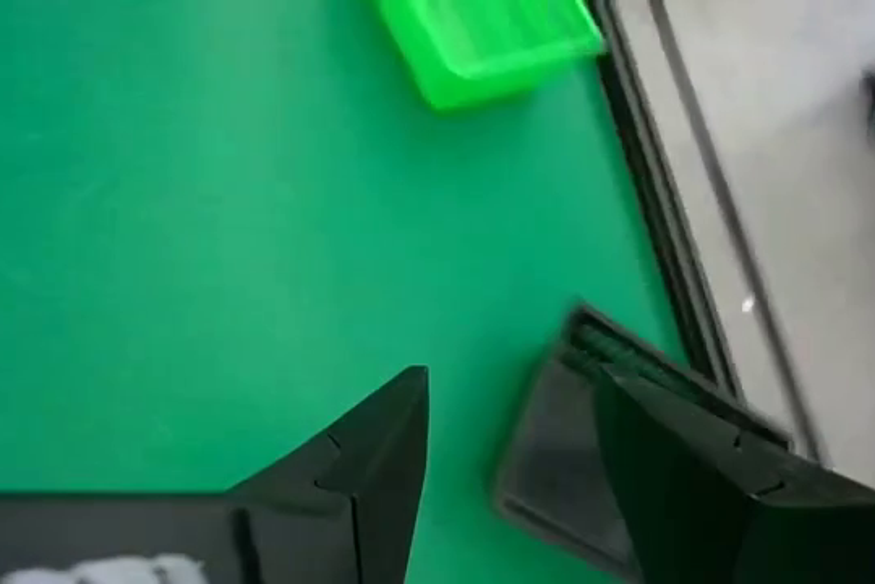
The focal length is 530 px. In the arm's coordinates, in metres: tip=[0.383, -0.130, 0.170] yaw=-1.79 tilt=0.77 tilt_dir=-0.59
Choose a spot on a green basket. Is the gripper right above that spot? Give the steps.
Green basket: at (483, 47)
Going straight down, the gripper lands at: (370, 442)
Error right in the image ≈ 0.059 m
Error up in the image ≈ 0.252 m
Image right, in the arm's axes = (cos(yaw), sin(yaw)) = (cos(-1.79), sin(-1.79)) = (-0.217, -0.976)
Image up, in the arm's axes = (-sin(yaw), cos(yaw)) = (0.976, -0.217)
Move = error right * image right + error up * image up = 0.059 * (-0.217, -0.976) + 0.252 * (0.976, -0.217) = (0.233, -0.112) m
New position = tip + move = (0.383, -0.130) + (0.233, -0.112) = (0.616, -0.242) m
Length of the move = sqrt(0.233^2 + (-0.112)^2) = 0.259 m
Lined up (within 0.02 m)? 0.259 >= 0.02, so no
